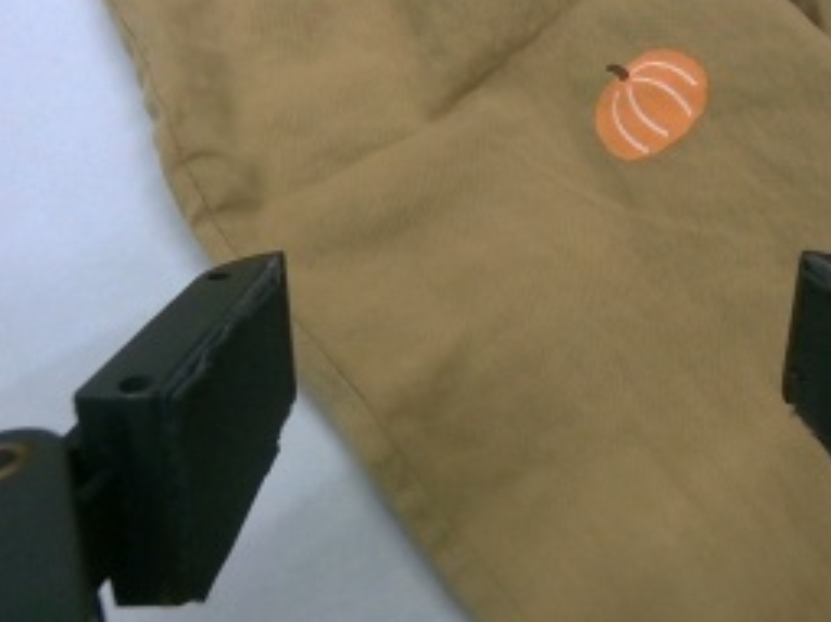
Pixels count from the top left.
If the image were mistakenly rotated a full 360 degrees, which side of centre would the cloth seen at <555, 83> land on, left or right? right
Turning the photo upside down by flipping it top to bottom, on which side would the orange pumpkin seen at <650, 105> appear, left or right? right
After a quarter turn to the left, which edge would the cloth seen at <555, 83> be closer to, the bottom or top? top
